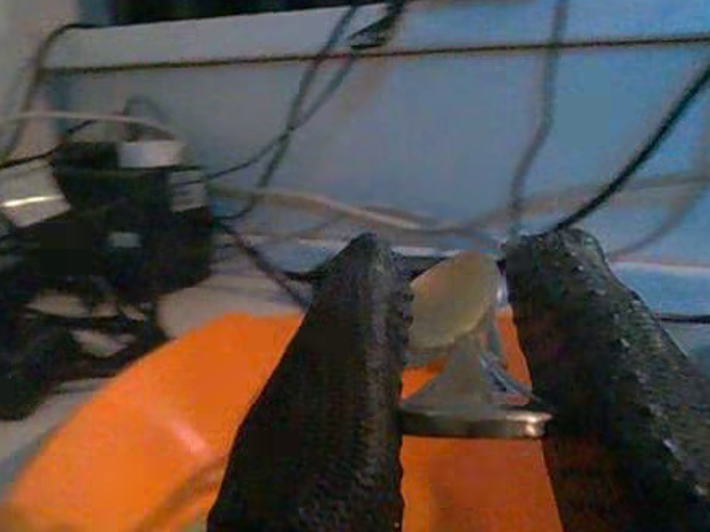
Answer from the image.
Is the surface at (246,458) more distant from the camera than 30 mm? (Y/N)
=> Y.
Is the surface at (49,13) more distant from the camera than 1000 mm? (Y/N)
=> N.
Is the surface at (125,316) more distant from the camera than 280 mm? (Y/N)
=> Y.
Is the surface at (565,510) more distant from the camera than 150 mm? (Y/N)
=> N.
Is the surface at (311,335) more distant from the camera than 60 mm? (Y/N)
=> Y.
